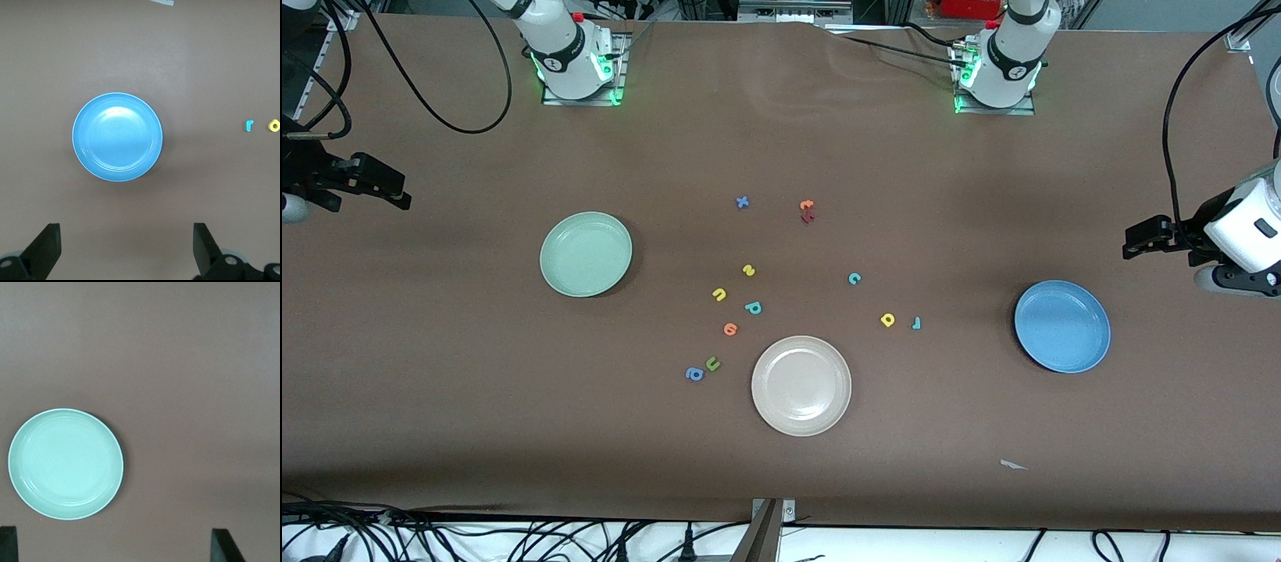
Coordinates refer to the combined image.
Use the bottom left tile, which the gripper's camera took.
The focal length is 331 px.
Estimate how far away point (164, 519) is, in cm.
60.4
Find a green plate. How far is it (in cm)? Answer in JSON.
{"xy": [66, 462], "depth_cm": 58.5}
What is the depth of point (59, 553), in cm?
61.7
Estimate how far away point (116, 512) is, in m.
0.60
